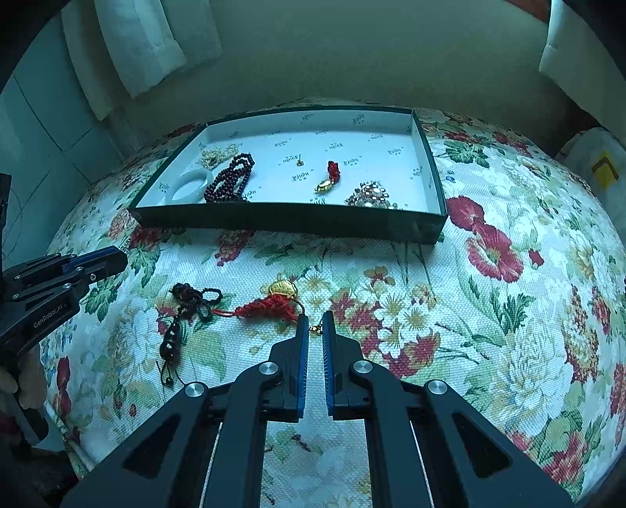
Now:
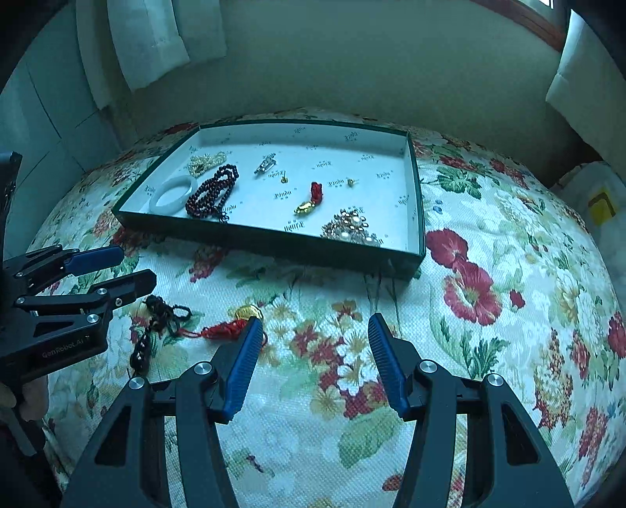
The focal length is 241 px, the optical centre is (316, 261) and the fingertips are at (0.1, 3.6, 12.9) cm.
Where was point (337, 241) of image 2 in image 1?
[365, 208]
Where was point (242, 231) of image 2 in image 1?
[268, 208]
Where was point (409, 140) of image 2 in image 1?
[415, 117]
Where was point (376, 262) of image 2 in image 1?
[402, 228]
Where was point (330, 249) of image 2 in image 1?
[358, 217]
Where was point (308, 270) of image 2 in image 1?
[336, 241]
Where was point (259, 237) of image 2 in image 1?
[286, 213]
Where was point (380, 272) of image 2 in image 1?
[406, 238]
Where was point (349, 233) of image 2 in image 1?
[372, 203]
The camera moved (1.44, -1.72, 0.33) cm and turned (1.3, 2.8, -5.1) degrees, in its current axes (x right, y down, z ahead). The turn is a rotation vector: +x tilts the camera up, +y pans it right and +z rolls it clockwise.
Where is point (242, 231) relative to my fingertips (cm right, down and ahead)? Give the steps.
Match in image 1: (268, 208)
Lens distortion: small
Corrected for the turn = (268, 208) rotated by (-1.3, -2.8, 5.1) degrees = (261, 209)
Disparity in y = 209 - 231 = -22 px
Pixels from centre = 209 - 261 = -52 px
Depth = (focal length × move down - pixels from centre × move ahead) / disparity = (241 × (-1.72) - (-52) × 0.33) / (-22) = (-414.52 - (-17.16)) / (-22) = -397.36 / (-22) = 18.1 cm
Right of the camera ≈ -5.8 cm
Down from the camera ≈ -2.4 cm
From the fingertips = (right, down, depth) - fingertips = (-5.8, -2.4, 18.1) - (0.1, 3.6, 12.9) = (-5.9, -6.0, 5.2) cm
Between the fingers? no
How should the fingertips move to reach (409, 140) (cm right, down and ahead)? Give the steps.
Match in image 1: (415, 117)
Lens distortion: too large to triangulate
Depth ≈ 26.0 cm
Right of the camera ≈ 11.8 cm
Down from the camera ≈ -15.4 cm
From the fingertips = (right, down, depth) - fingertips = (11.8, -15.4, 26.0) - (0.1, 3.6, 12.9) = (11.7, -19.0, 13.1) cm
Between the fingers? no
